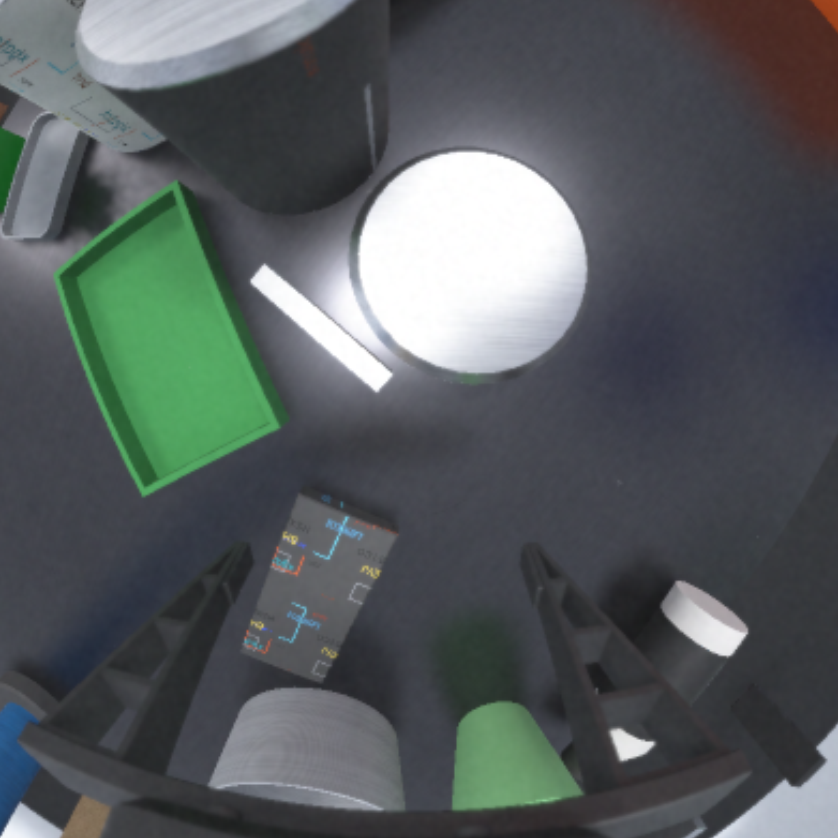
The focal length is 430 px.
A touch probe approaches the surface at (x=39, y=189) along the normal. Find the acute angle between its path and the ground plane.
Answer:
90 deg.
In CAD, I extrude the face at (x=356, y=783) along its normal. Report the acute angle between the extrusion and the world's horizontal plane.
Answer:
3 deg.
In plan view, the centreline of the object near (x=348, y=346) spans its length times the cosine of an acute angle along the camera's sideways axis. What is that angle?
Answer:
42 deg.
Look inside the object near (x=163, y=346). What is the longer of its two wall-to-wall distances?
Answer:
106 millimetres.
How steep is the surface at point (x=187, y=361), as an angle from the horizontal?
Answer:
0 deg.
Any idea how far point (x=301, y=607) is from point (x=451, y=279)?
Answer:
151 millimetres.
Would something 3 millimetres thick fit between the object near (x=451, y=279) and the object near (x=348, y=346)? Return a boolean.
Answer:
True
